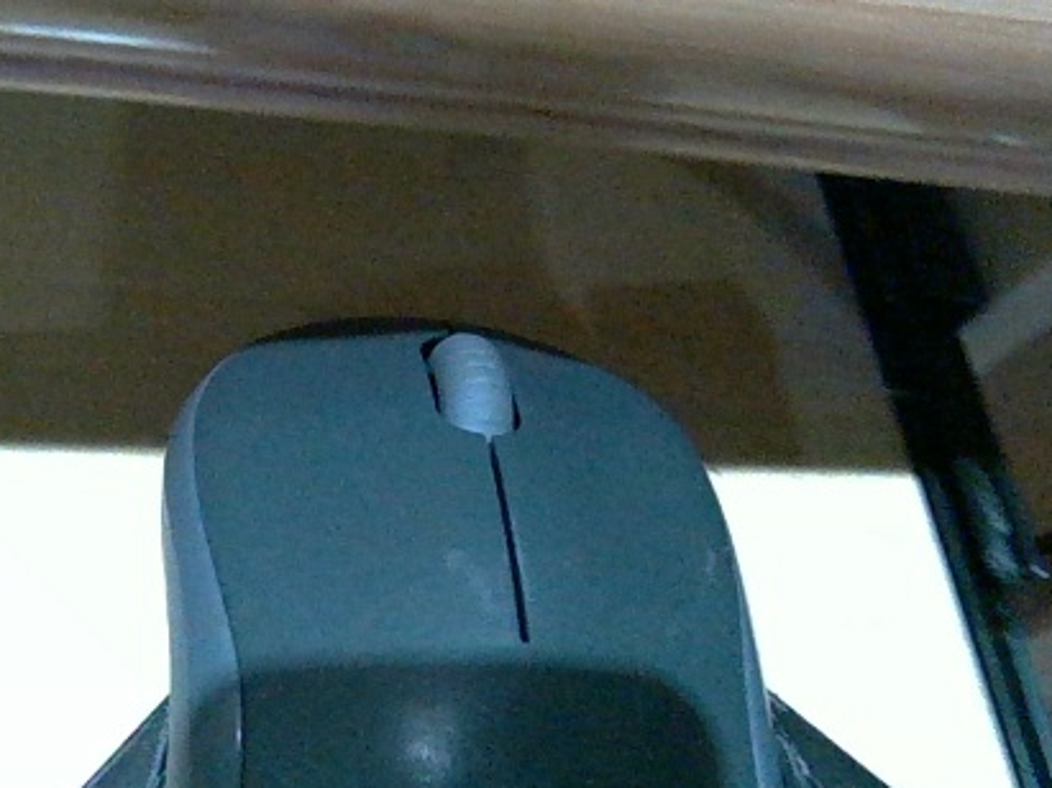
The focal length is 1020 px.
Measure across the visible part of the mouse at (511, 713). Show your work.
Real size ~ 5.1 cm
Edge pixels: (170, 713), (766, 713)
Size in the image = 766 - 170 = 596 px
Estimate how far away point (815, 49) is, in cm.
7.4
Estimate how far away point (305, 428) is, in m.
0.097
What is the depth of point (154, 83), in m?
0.077
